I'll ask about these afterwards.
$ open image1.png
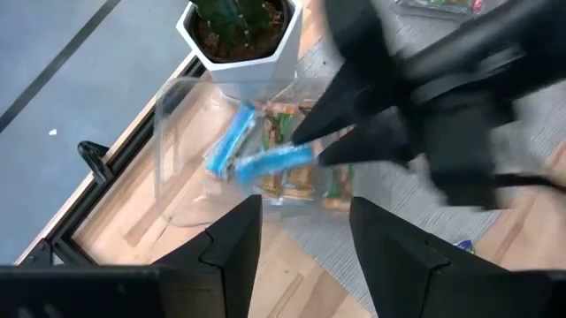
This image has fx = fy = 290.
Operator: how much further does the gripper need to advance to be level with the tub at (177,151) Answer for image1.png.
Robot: 341 mm or so.
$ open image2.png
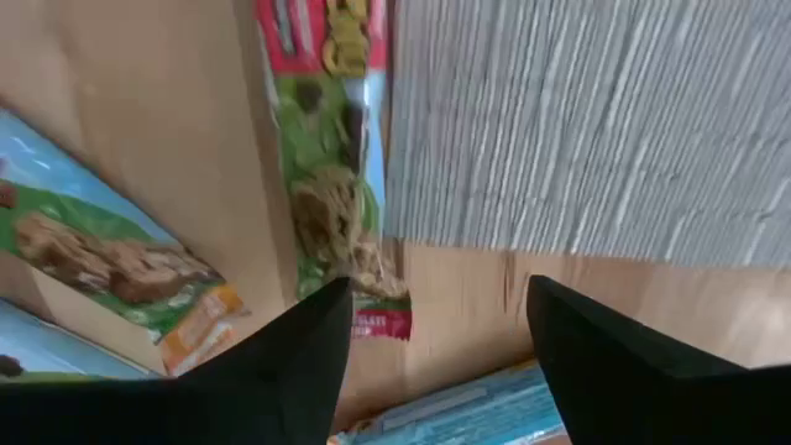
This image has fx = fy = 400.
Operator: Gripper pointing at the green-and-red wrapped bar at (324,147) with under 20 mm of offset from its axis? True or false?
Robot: false
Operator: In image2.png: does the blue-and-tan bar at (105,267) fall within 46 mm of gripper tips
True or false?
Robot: false
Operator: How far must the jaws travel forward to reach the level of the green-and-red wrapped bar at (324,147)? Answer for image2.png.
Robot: 9 mm.
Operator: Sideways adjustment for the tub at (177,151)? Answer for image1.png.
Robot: That's 185 mm to the left.
